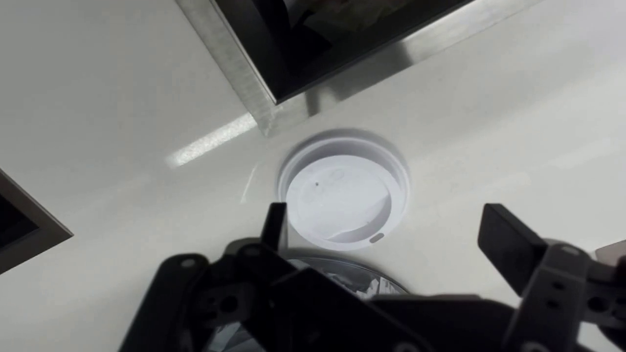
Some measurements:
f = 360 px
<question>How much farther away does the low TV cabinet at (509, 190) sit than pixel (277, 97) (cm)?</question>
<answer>I don't see a low TV cabinet.</answer>
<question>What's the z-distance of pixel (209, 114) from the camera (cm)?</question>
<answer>Approximately 22.4 centimeters</answer>
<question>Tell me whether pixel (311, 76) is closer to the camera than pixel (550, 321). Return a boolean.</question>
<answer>False</answer>
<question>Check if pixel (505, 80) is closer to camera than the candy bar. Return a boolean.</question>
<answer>I can't answer that: there isn't a candy bar in the photo.</answer>
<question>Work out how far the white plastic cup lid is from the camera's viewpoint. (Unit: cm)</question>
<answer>Approximately 25.1 centimeters</answer>
